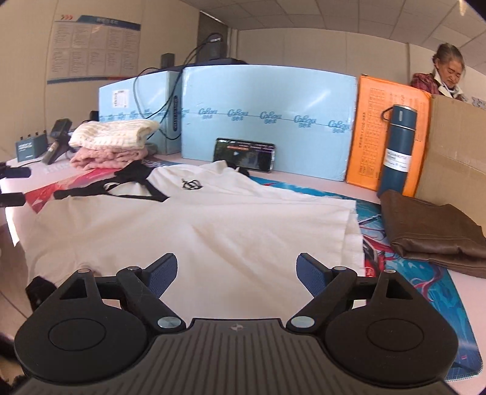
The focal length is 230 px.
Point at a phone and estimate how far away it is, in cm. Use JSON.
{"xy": [244, 153], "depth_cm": 58.0}
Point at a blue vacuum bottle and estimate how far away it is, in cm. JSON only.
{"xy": [397, 152], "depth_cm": 39.2}
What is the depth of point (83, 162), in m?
0.52
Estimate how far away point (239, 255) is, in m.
0.23
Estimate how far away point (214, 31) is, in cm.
324.9
